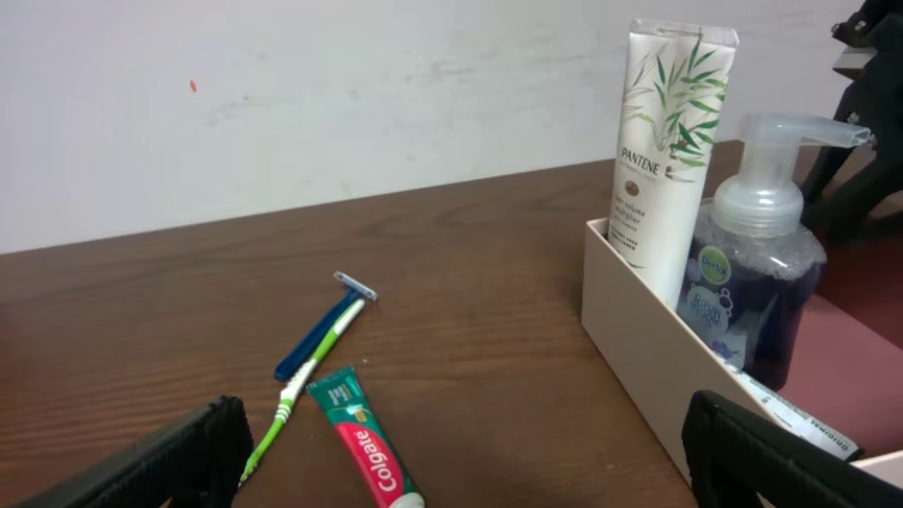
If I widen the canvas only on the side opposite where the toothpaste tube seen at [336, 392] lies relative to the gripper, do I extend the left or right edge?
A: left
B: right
B
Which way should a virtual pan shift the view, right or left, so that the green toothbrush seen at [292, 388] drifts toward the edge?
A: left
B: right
B
